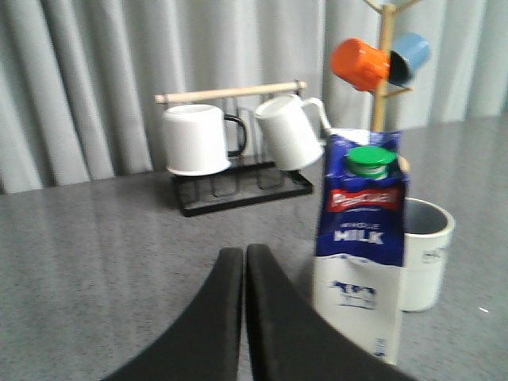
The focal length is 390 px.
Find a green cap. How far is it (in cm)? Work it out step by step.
Pixel: (367, 160)
Endpoints: (346, 158), (388, 163)
Span in pixels = √((388 − 346)² + (163 − 158)²) = 42 px
Real span ≈ 3.0 cm
Distance = focal length × real span ÷ span in pixels = 390 × 3.0 ÷ 42 = 27.9 cm
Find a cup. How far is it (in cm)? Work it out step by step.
Pixel: (198, 152)
Endpoints: (203, 104), (208, 174)
Span in pixels = √((208 − 203)² + (174 − 104)²) = 70 px
Real span ≈ 10.6 cm
Distance = focal length × real span ÷ span in pixels = 390 × 10.6 ÷ 70 = 59.1 cm
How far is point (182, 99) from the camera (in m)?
0.59
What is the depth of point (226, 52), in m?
0.75
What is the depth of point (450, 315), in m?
0.40
